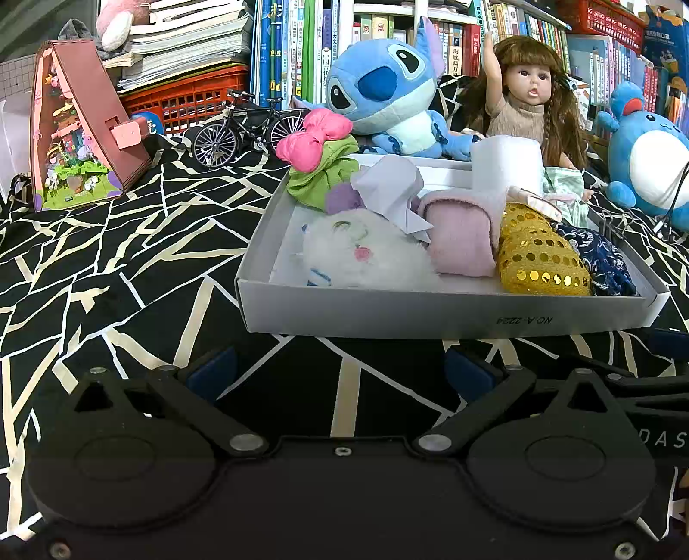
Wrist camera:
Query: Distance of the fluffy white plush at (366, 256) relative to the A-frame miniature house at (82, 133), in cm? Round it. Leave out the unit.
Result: 42
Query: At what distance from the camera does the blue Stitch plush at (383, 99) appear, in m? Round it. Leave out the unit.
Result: 0.34
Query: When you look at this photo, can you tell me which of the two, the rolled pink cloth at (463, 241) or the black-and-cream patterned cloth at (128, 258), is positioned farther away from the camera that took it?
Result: black-and-cream patterned cloth
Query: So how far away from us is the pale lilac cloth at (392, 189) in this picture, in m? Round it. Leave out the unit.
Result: 0.19
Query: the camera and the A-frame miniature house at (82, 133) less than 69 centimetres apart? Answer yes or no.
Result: Yes
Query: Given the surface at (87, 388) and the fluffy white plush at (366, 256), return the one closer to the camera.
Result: surface at (87, 388)
